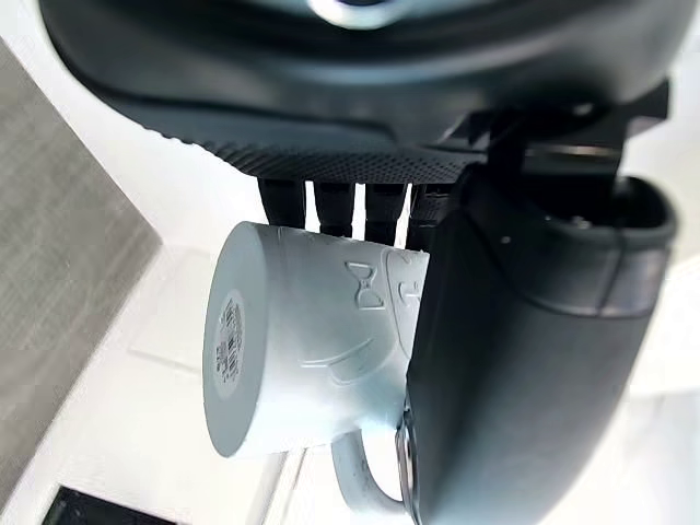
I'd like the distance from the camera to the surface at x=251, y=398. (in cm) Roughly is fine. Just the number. 9
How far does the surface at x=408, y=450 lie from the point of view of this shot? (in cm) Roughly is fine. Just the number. 8
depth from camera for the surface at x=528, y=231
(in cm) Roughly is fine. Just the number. 5
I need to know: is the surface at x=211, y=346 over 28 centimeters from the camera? No.
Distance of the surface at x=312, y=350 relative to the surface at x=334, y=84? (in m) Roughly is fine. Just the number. 0.06
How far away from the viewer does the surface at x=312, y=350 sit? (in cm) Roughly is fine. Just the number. 9
